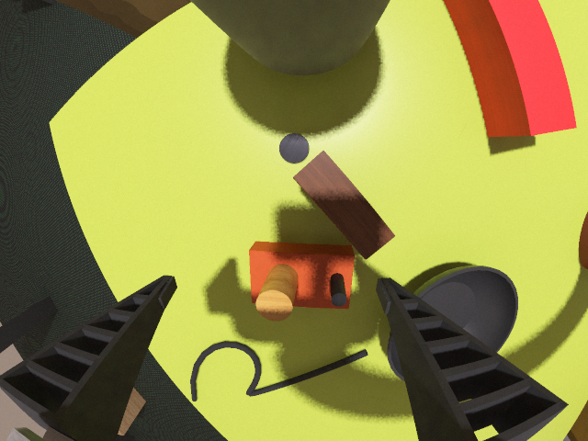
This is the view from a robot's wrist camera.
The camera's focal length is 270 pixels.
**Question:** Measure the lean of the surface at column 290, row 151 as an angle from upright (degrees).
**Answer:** 90

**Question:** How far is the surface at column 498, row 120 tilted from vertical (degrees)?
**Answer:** 0

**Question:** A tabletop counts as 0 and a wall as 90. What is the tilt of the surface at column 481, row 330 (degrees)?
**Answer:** 45

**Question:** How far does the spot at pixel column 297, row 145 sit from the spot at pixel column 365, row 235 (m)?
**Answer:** 0.082

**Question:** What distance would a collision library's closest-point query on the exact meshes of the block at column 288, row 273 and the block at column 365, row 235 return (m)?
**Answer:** 0.009

